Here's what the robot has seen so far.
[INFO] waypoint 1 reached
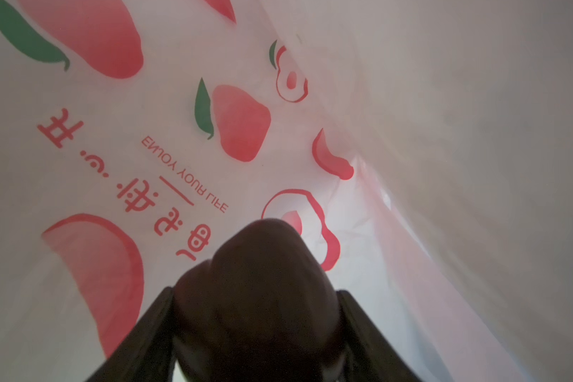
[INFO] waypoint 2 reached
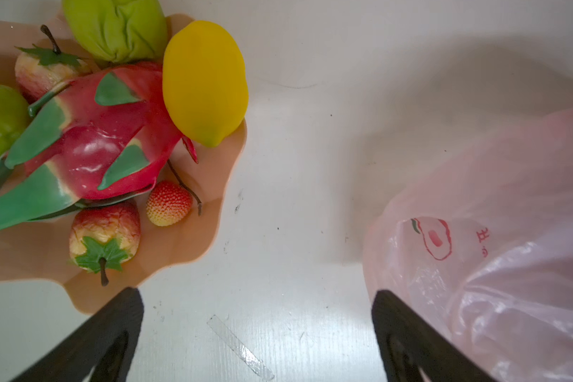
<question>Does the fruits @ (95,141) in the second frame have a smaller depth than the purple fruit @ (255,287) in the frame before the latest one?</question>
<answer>no</answer>
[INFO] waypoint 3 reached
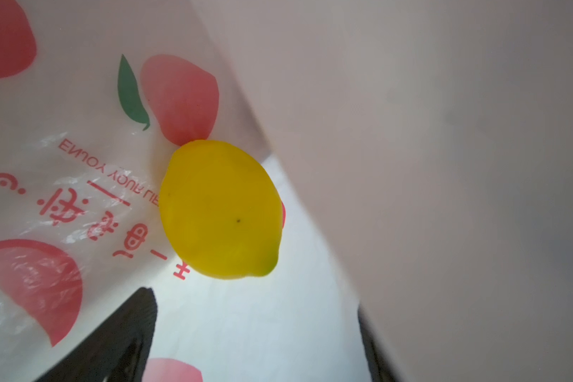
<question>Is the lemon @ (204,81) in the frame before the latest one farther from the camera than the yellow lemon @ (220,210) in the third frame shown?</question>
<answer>yes</answer>
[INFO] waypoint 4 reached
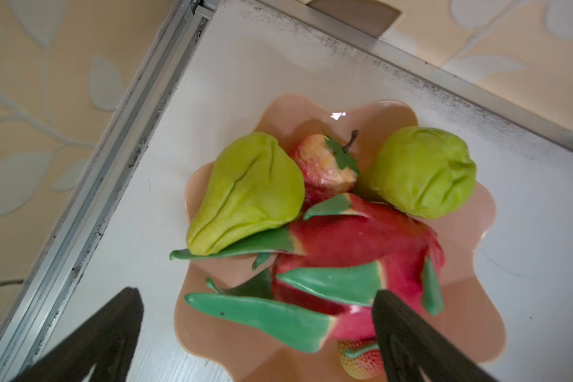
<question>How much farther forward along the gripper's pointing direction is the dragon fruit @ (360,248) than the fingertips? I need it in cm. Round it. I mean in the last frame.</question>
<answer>5 cm</answer>
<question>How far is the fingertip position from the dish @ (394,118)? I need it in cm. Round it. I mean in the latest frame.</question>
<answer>17 cm</answer>
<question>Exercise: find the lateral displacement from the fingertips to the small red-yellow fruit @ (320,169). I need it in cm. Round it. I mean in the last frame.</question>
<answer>right by 5 cm</answer>
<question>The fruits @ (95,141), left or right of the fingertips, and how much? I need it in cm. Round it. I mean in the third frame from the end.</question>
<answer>left by 11 cm</answer>
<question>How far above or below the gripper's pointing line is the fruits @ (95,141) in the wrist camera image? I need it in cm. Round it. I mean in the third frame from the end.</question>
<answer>up by 3 cm</answer>
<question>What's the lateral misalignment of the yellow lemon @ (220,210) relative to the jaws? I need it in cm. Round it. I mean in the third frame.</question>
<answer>left by 2 cm</answer>
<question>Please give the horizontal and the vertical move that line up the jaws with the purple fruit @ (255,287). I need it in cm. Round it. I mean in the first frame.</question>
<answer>left by 0 cm, then up by 2 cm</answer>
